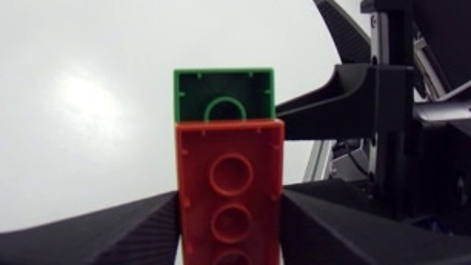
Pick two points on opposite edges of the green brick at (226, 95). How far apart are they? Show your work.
Real span: about 3.0 cm
Endpoints: (176, 95), (273, 95)
Span in pixels = 273 - 176 = 97 px
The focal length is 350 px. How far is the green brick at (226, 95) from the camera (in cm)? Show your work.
Distance from the camera = focal length * real span / span in pixels = 350 * 3.0 / 97 = 10.8 cm
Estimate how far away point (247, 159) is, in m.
0.100
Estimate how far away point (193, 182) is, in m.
0.100
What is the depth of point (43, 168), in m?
0.267
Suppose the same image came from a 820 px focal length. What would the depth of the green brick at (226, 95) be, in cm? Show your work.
Distance from the camera = focal length * real span / span in pixels = 820 * 3.0 / 97 = 25.4 cm
